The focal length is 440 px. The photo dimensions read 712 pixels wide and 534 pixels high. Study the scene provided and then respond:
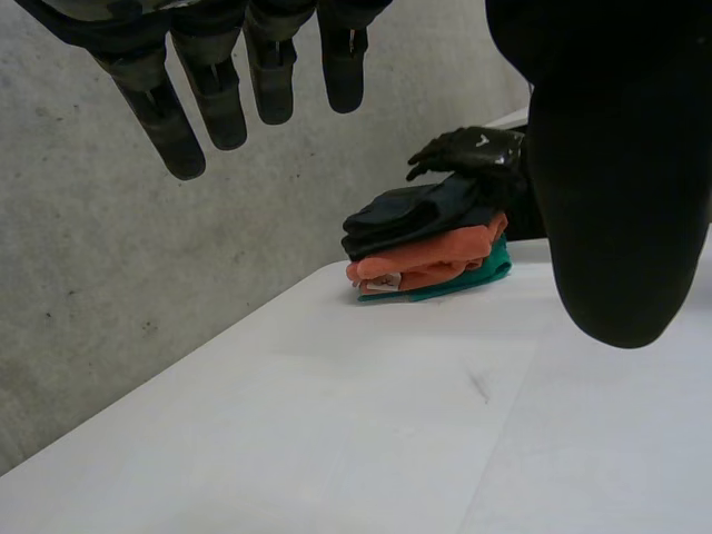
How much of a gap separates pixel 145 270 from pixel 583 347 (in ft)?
2.003

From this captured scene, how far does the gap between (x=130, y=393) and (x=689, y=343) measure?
0.686 m

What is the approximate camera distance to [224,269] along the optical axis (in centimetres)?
79.4

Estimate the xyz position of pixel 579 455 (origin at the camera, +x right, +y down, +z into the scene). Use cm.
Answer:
(15.2, 12.7, 29.7)

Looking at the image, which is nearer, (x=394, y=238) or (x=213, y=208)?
(x=394, y=238)

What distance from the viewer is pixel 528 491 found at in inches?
11.13

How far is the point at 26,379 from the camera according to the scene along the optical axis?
21.58 inches

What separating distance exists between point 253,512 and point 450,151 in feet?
1.615

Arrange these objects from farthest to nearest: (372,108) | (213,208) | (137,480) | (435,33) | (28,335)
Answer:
1. (435,33)
2. (372,108)
3. (213,208)
4. (28,335)
5. (137,480)

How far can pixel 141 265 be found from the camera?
2.209 feet

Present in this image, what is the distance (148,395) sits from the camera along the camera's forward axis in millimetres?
614

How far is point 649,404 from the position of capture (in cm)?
32.1

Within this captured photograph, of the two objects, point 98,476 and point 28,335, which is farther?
point 28,335

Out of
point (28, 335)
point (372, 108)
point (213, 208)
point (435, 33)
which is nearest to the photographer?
point (28, 335)

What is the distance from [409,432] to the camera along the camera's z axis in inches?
14.63

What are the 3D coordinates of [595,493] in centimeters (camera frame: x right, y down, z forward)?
(14.7, 13.7, 26.7)

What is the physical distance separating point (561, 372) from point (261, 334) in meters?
0.460

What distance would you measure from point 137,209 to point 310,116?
1.593ft

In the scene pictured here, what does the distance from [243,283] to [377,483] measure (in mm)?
567

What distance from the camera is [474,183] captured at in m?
0.592

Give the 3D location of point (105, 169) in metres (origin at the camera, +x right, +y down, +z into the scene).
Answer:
(-0.371, -0.149, 0.638)

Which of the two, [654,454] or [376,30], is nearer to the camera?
[654,454]

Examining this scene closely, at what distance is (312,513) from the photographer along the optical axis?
1.047 feet
